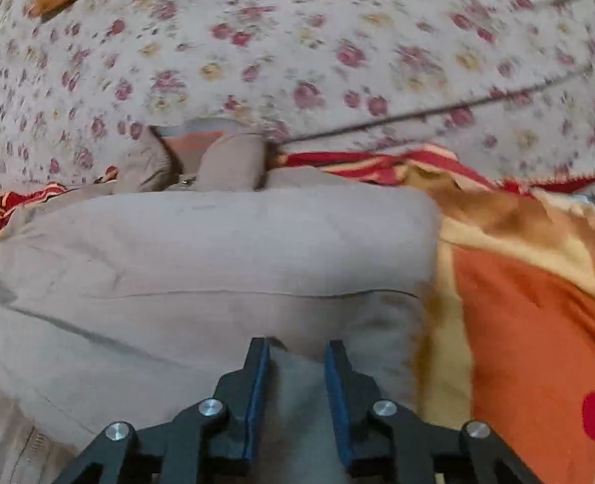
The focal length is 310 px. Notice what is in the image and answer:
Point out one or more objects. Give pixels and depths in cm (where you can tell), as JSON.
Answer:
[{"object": "large beige jacket", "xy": [208, 253], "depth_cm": 15.3}, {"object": "dark cable", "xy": [459, 107]}, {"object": "floral sheet", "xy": [308, 27], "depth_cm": 25.9}]

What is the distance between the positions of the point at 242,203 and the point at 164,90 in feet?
0.70

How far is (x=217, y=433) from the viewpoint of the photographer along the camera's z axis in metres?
0.07

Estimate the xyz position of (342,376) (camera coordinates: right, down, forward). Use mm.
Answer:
(14, 42, 90)

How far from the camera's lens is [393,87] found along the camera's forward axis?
0.833 feet

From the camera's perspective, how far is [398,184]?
237 millimetres

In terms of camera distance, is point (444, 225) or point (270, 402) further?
point (444, 225)

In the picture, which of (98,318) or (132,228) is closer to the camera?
(98,318)

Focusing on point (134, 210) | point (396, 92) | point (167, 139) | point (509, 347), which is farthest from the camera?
point (167, 139)

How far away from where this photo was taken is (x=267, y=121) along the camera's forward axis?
281 millimetres

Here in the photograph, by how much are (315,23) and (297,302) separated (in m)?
0.28

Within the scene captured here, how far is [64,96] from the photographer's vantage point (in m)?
0.31

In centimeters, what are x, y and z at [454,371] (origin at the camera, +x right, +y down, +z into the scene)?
(7.4, 5.9, 12.2)

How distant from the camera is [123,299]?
0.14 meters

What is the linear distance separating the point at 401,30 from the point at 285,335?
0.988 ft

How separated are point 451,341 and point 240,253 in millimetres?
115

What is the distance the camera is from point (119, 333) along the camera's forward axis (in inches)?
4.88

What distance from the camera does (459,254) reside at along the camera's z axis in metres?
0.18
